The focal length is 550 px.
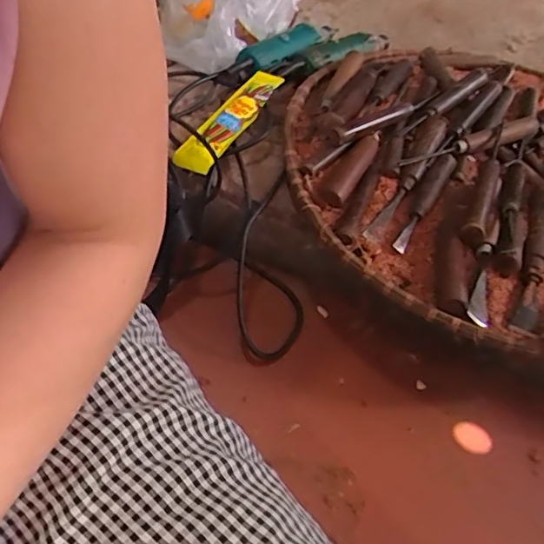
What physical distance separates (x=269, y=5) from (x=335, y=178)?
0.340 metres

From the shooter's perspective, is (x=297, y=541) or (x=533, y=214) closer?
(x=297, y=541)

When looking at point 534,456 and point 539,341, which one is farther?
point 534,456

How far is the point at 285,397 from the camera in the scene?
0.568 m

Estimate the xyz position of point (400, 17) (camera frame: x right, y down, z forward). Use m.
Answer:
(0.232, -0.459, 0.990)

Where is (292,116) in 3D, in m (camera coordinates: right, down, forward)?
(0.024, -0.186, 0.654)

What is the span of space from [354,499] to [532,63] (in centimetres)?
90.4

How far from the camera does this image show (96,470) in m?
0.307

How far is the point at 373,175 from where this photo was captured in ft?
2.022

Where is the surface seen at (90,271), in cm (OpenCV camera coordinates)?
(-8.9, 0.0, 27.0)

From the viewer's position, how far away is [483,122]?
696 mm

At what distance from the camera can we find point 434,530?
507mm

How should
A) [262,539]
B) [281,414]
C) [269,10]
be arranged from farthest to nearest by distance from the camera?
[269,10] > [281,414] > [262,539]

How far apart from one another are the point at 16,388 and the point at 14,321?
32mm

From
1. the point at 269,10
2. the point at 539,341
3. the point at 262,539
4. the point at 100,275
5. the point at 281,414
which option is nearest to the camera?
the point at 100,275

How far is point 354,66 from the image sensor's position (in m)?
0.707

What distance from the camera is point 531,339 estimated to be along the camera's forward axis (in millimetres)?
501

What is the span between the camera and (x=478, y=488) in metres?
0.538

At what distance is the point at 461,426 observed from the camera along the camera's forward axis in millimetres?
570

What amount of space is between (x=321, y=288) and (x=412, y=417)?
0.584 feet

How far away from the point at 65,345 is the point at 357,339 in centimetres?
41.0

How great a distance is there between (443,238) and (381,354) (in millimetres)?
148
